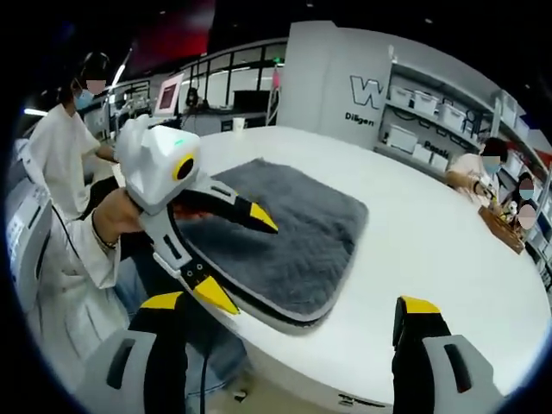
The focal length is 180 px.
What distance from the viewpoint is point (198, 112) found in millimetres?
2349

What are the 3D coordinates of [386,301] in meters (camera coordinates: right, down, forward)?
(0.137, 0.119, 0.198)

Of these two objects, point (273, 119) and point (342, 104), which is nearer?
point (342, 104)

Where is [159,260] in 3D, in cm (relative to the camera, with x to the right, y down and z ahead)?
(-11.6, 4.3, 13.4)

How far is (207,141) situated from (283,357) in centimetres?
84.8

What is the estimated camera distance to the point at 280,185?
0.420 m

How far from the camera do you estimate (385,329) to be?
0.533 ft

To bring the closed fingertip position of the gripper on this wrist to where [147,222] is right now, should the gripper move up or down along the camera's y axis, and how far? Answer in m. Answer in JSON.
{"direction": "up", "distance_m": 0.048}

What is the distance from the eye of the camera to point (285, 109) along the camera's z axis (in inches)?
102.91

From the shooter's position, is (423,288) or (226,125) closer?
(423,288)

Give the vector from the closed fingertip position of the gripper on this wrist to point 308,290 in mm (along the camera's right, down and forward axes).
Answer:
(16, 37, 76)

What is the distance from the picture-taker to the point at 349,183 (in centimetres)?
50.9

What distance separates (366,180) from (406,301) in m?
0.534

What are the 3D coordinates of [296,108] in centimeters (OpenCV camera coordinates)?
(17.4, -169.3, 255.9)

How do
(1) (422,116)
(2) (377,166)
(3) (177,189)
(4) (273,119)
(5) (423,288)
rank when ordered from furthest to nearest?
(4) (273,119) → (1) (422,116) → (2) (377,166) → (5) (423,288) → (3) (177,189)

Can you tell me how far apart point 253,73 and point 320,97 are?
78.73 inches

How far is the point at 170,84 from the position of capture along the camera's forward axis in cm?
63.1

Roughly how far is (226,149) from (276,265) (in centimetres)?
57.2

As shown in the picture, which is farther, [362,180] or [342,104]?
[342,104]

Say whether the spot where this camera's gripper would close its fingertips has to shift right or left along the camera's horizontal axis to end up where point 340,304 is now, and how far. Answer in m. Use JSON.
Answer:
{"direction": "right", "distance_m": 0.056}

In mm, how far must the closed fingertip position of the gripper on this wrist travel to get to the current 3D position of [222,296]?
75

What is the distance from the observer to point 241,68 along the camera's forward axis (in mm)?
3169

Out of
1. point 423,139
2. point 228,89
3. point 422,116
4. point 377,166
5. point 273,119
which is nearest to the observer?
point 377,166

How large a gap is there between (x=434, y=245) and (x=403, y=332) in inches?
14.71

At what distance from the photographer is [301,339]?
0.512 feet

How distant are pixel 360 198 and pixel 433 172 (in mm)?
2240

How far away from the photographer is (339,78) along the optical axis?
2132 mm
